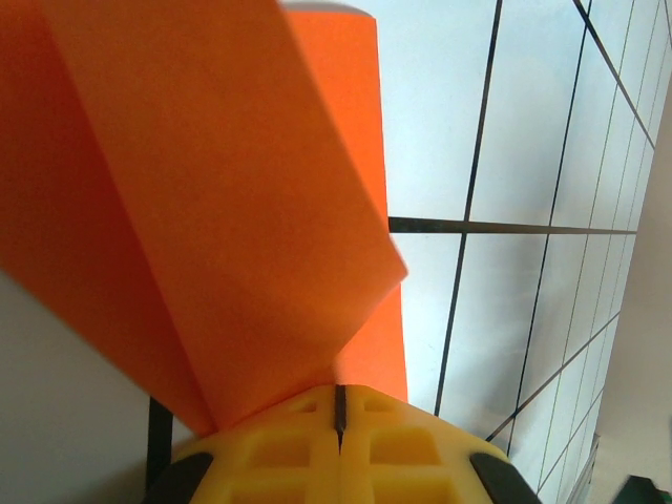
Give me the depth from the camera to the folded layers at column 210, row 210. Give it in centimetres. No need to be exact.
Somewhere near 6 cm.
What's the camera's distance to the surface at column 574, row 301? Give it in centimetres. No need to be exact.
29 cm or so.
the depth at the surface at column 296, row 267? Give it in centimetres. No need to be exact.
I'd say 8 cm.
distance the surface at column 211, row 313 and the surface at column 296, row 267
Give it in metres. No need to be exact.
Around 0.02 m, point to point.
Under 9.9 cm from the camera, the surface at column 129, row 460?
yes
